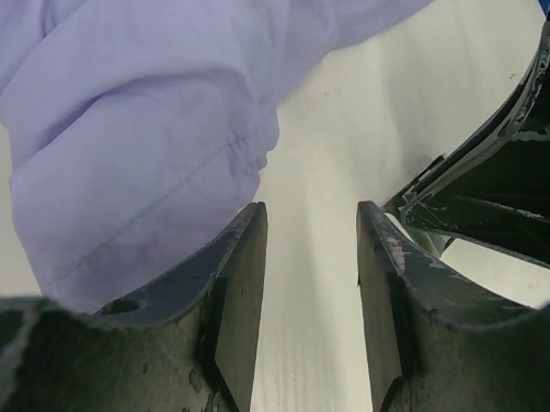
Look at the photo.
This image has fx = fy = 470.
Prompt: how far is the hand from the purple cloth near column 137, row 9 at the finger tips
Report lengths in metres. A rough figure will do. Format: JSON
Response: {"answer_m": 0.09}

